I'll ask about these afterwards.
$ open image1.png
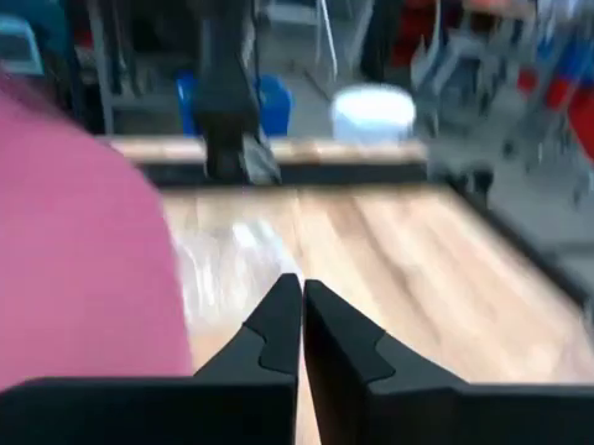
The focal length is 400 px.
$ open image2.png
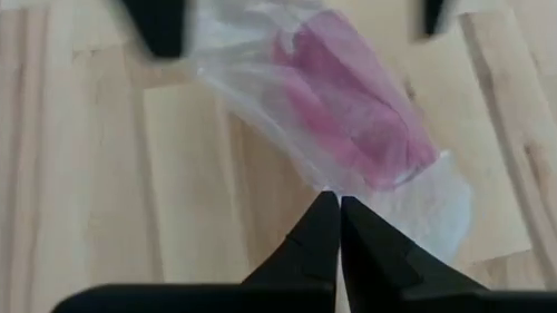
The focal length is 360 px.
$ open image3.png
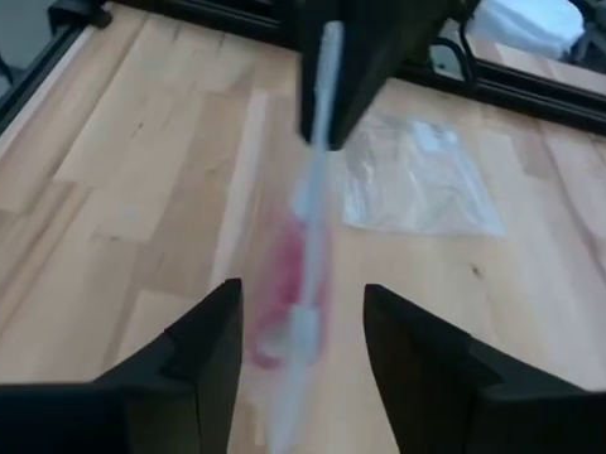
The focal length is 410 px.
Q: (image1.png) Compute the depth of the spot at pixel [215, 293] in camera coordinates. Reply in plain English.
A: Depth: 16.0 inches.
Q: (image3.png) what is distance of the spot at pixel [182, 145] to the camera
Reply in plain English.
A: Depth: 13.7 inches.
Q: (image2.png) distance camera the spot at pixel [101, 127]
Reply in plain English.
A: It's roughly 9.3 inches from the lens.
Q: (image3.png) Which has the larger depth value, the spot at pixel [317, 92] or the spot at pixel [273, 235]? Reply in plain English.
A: Farther: the spot at pixel [273, 235]
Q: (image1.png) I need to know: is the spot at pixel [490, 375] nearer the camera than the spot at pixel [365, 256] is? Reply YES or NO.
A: YES
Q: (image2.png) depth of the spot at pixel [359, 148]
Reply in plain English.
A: That's 8.8 inches.
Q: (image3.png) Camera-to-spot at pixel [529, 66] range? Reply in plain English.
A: 25.0 inches or so.
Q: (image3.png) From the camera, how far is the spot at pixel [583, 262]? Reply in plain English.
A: It's roughly 15.9 inches from the lens.
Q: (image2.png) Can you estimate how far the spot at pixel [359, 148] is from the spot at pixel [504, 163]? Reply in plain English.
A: Approximately 3.8 inches.
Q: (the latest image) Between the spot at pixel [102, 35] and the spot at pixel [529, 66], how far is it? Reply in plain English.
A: They're about 23.2 inches apart.
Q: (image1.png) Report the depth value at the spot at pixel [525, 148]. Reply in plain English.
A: I'd estimate 122.6 inches.
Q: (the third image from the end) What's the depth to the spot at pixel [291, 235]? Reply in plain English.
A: It's 20.0 inches away.
